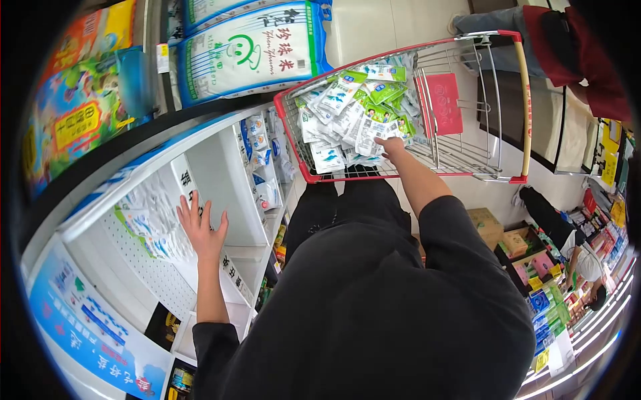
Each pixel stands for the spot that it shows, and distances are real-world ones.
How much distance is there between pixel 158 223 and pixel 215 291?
0.226 metres

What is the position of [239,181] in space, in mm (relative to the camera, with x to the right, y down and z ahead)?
(-346, -87, 744)

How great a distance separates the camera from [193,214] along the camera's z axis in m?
0.402

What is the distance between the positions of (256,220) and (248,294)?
1.049 feet

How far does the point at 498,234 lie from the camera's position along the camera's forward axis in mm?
1375

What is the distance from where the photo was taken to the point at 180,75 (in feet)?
1.857

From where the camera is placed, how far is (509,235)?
1.599m

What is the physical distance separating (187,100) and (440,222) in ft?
3.137

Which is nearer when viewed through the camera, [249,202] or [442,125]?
[442,125]

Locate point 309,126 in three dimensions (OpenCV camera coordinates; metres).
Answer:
(-0.070, -0.290, 0.730)

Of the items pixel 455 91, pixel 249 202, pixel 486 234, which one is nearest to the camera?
pixel 455 91

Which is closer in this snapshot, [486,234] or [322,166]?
[322,166]

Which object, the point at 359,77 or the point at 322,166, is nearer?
the point at 359,77

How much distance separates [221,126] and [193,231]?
1.110 ft

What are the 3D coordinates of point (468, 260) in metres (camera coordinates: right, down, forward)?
(0.185, 0.075, 0.218)

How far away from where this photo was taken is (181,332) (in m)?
0.523

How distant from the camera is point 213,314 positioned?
1.275 feet

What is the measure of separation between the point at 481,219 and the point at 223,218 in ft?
6.122

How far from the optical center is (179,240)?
0.439 meters

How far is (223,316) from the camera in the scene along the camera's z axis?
40.6 cm

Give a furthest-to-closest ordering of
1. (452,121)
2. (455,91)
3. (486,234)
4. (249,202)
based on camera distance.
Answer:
(486,234) > (249,202) > (452,121) > (455,91)

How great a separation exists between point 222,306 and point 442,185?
58.5 centimetres

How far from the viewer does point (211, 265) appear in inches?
16.63
